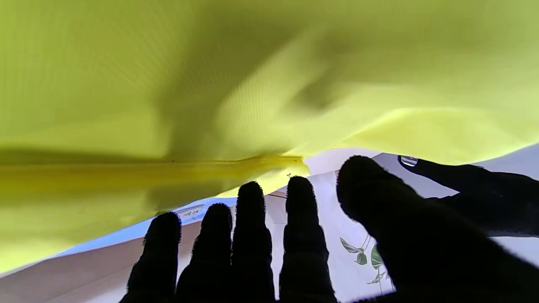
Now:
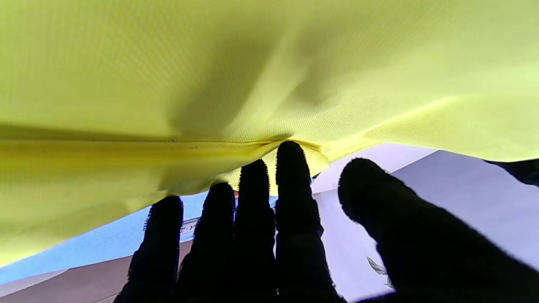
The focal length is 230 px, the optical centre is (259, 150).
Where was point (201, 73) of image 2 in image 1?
[203, 97]
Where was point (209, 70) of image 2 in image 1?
[210, 95]
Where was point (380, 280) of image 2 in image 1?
[351, 257]
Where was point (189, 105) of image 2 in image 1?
[190, 120]
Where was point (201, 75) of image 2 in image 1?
[202, 99]
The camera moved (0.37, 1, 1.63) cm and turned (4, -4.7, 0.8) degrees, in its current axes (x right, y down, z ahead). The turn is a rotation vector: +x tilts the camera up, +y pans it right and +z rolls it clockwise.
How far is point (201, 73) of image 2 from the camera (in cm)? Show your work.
In image 1: (203, 97)
Lens distortion: small
With the camera's turn undone = (203, 97) rotated by (-4, 4.7, -0.8) degrees = (223, 115)
Shift in y = 115 − 73 = 42 px
Pixels from centre = 115 − 150 = -35 px
Depth = (focal length × move down − pixels from centre × move ahead) ÷ shift = (230 × 1 − (-35) × 1.63) ÷ 42 = (230 − (-57.05)) ÷ 42 = 287.05 ÷ 42 = 6.8 cm
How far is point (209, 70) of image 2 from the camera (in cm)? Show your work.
In image 1: (210, 95)
Lens distortion: small
With the camera's turn undone = (210, 95) rotated by (-4, 4.7, -0.8) degrees = (229, 113)
Shift in y = 113 − 70 = 43 px
Pixels from centre = 113 − 150 = -37 px
Depth = (focal length × move down − pixels from centre × move ahead) ÷ shift = (230 × 1 − (-37) × 1.63) ÷ 43 = (230 − (-60.31)) ÷ 43 = 290.31 ÷ 43 = 6.8 cm
